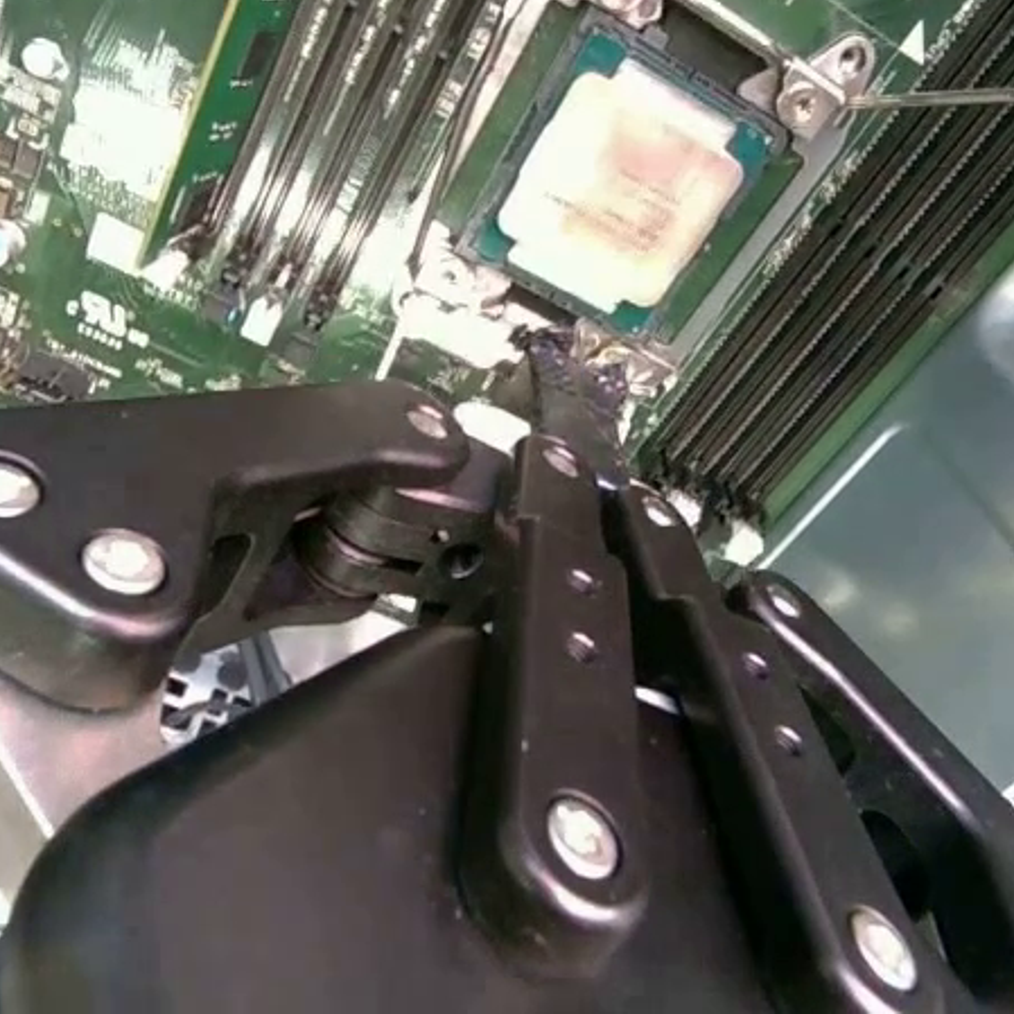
Operator: How far away from the viewer does the thin metal lever at (1008, 91) sit (centimetres)?
Robot: 14.4 centimeters
Operator: What width must the gripper clear to close on the cpu at (637, 163) (centimetres)?
Robot: 4.4 centimeters
Operator: depth from camera for the cpu at (637, 163)
Give it in centimetres.
Robot: 19.0 centimeters
